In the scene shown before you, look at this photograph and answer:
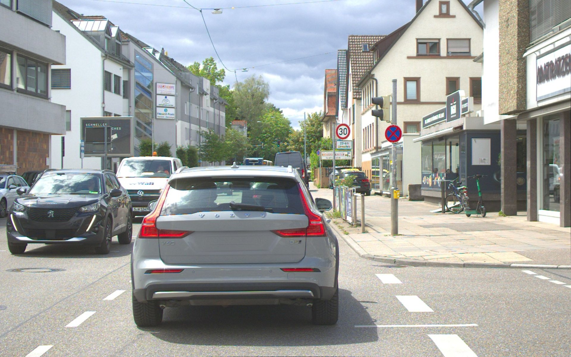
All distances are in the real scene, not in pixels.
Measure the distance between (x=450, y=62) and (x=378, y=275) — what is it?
174 ft

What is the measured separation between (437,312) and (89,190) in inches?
476

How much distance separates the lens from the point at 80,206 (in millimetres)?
18237

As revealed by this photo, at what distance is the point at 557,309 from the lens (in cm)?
1040

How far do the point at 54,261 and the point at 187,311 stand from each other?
8098 mm

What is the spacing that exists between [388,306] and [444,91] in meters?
56.4

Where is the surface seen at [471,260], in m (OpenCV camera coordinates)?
(2.95, 1.33, 15.95)

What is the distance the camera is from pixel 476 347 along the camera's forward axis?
8213 mm

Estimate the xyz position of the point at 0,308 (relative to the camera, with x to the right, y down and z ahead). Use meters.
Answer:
(-2.97, 1.39, 10.69)

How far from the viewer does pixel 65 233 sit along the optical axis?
707 inches

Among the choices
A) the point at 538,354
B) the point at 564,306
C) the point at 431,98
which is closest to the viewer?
the point at 538,354

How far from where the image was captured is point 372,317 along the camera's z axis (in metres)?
9.98

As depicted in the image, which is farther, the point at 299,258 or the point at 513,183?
the point at 513,183

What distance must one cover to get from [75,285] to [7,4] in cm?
3318

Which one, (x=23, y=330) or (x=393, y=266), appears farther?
(x=393, y=266)

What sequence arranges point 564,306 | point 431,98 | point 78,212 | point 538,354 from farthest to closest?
point 431,98
point 78,212
point 564,306
point 538,354

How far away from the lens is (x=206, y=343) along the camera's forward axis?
28.0 ft

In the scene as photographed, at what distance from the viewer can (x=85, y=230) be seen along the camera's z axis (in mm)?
17928

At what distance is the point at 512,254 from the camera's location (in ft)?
54.5

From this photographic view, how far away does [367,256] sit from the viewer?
18.4 m

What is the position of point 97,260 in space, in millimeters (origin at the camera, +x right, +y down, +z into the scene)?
(-3101, 1414, 17011)

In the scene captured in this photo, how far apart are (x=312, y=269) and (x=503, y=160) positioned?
2639 centimetres

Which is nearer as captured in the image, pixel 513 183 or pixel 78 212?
pixel 78 212
